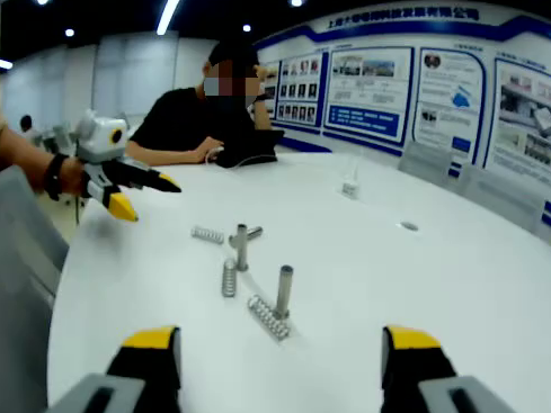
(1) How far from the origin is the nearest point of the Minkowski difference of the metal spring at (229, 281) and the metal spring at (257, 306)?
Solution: Approximately 0.020m
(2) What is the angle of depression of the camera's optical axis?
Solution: Approximately 22 deg
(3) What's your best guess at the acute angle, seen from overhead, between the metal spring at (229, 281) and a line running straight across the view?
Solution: Approximately 82 deg
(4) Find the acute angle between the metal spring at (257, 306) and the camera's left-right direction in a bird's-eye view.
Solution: Approximately 52 deg
